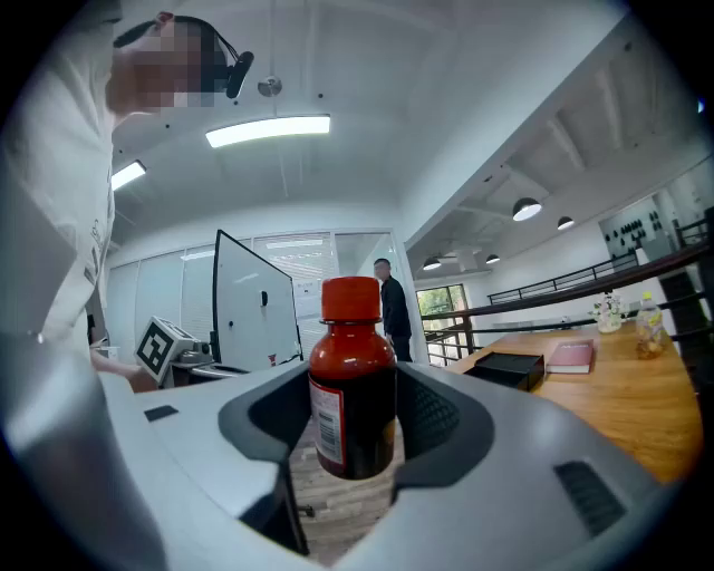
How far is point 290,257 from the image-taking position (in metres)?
2.198

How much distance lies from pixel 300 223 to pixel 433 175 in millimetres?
1927

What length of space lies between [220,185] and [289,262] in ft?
6.897

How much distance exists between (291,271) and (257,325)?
3.838 ft

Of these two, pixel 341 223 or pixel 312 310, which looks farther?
pixel 341 223

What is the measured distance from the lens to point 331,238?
2376mm

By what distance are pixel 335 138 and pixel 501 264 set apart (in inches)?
299.79

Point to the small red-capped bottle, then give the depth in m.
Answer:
(354,392), 0.085 m

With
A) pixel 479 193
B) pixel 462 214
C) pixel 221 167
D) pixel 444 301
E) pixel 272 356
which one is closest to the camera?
pixel 272 356

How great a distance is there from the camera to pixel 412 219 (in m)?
2.380

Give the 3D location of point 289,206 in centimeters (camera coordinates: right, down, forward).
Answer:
(-110.0, -116.5, 240.7)

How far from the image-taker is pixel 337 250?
2.417m

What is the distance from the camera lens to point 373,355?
0.095m

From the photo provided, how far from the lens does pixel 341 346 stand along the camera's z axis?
0.095 meters

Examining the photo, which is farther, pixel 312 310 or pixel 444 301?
pixel 444 301

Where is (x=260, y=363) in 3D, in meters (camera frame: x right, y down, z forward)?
(-0.677, 0.560, 0.989)

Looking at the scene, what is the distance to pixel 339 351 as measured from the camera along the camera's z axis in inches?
3.69

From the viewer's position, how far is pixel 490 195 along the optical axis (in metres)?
3.674
